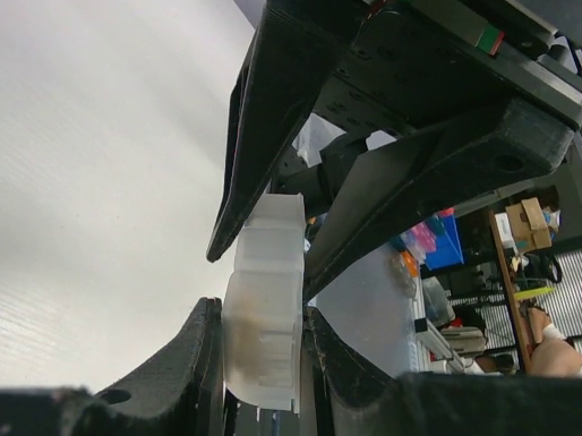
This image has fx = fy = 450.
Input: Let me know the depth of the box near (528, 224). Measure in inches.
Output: 113.8 in
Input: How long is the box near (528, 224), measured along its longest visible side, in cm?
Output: 32.2 cm
